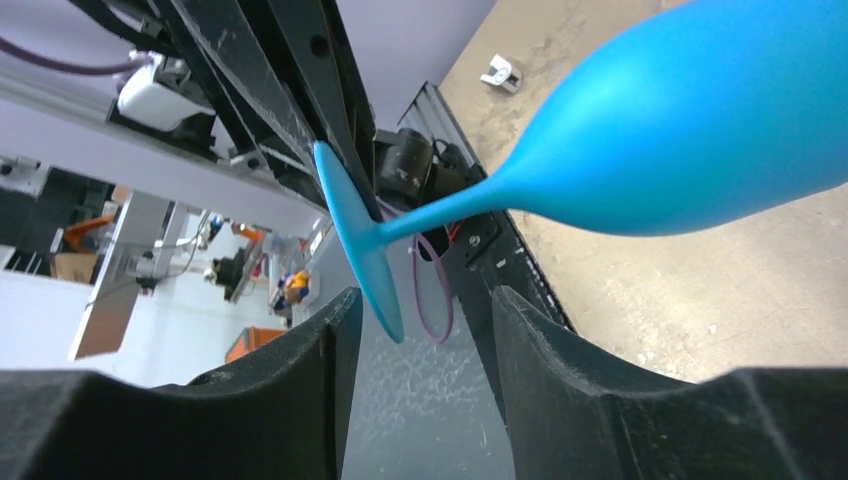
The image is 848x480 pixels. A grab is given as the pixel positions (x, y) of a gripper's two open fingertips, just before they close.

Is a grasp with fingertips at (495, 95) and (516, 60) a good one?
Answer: Yes

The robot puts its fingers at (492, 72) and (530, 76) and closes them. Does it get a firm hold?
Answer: Yes

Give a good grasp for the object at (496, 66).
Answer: [[493, 98], [520, 60]]

